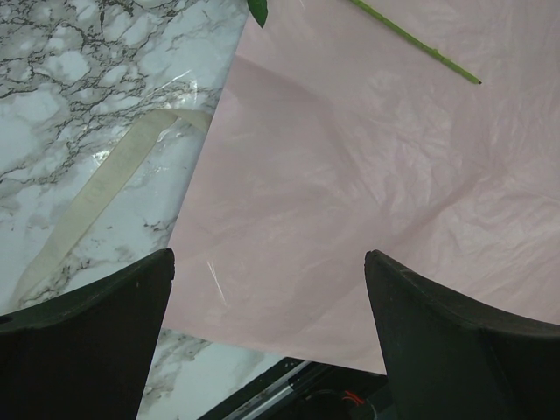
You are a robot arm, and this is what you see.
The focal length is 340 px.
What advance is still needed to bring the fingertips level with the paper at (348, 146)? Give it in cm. ~18.8 centimetres
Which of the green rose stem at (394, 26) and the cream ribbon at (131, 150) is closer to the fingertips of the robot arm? the cream ribbon
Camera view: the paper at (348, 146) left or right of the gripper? right
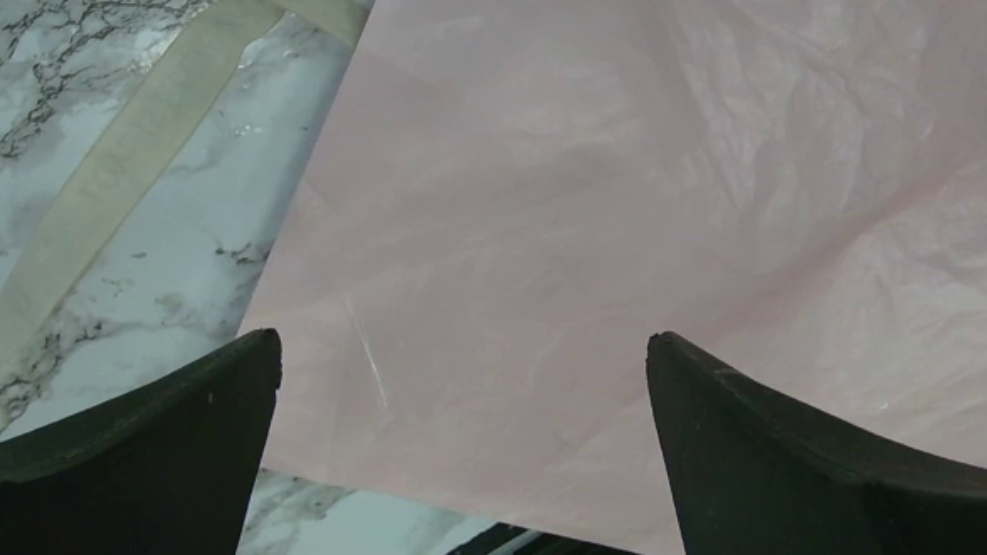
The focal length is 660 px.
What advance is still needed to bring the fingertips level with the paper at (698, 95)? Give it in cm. ~16.2 centimetres
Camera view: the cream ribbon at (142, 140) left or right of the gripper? left
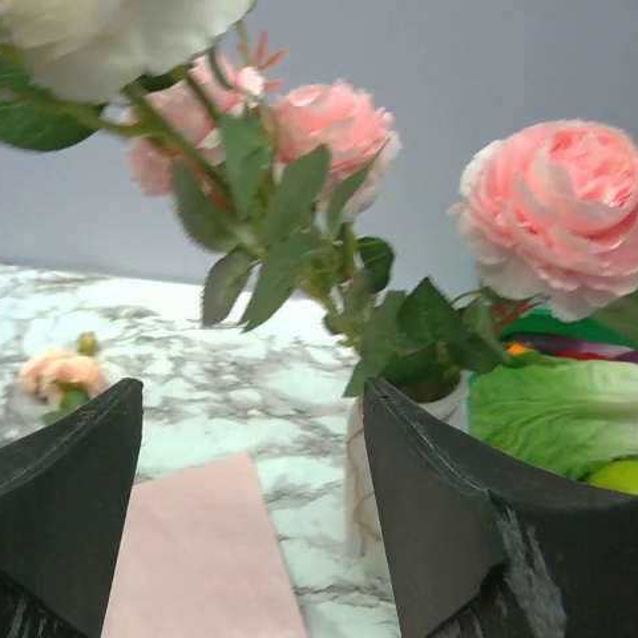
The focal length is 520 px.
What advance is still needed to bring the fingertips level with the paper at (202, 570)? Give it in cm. ~5.3 centimetres
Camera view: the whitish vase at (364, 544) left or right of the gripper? right
